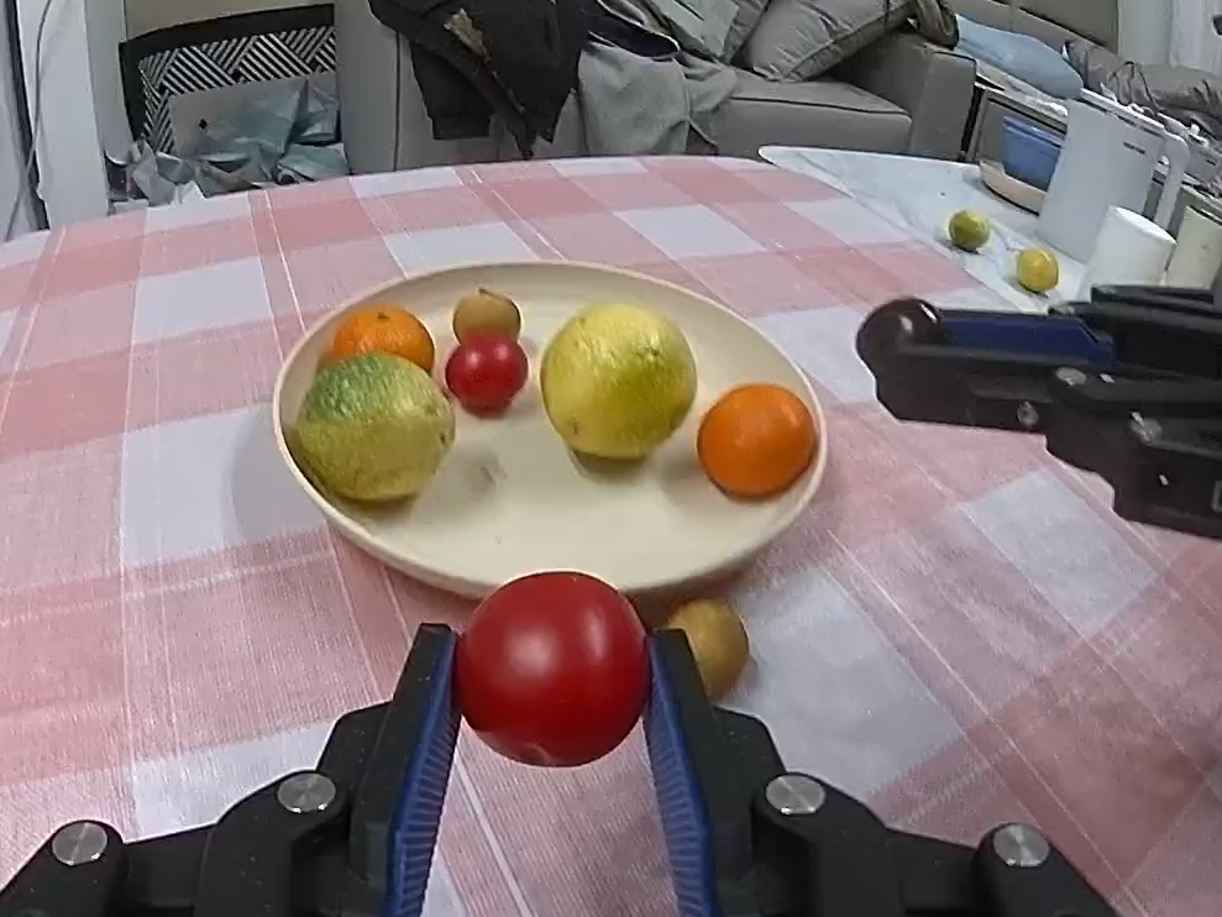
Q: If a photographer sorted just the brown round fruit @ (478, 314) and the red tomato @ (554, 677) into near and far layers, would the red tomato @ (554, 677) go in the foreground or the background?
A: the foreground
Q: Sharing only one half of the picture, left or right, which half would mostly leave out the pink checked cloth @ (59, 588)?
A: right
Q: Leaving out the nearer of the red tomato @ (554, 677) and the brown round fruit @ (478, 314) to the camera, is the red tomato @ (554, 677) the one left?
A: no
